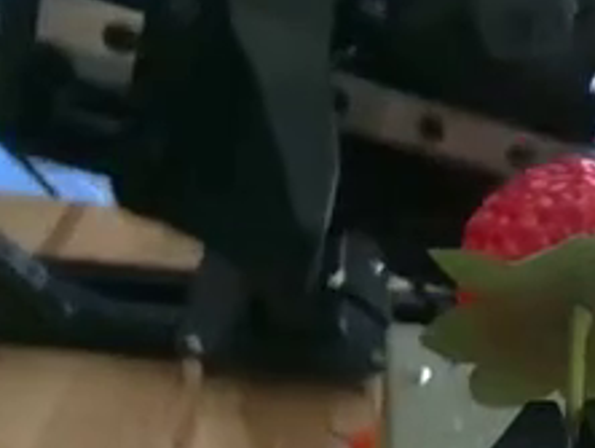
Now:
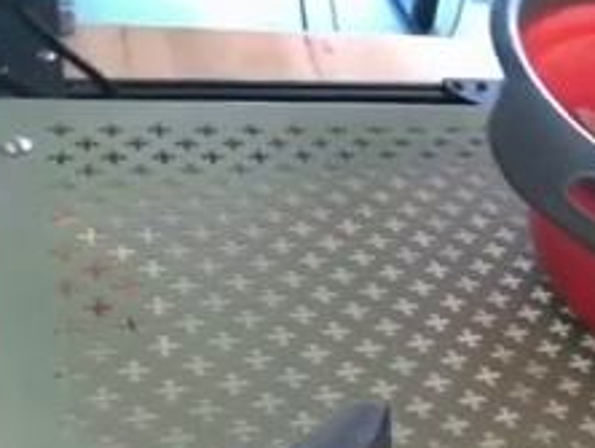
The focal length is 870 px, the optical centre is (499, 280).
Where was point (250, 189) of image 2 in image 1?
out of view
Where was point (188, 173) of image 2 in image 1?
hidden
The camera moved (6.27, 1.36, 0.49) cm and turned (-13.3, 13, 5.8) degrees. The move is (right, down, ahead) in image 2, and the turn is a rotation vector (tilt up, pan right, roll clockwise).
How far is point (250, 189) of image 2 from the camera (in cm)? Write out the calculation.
Same point in image 1: out of view, so can't triangulate
Depth ≈ 29.2 cm
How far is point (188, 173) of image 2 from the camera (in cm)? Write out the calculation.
Same point in image 1: hidden, so can't triangulate
Depth ≈ 29.2 cm
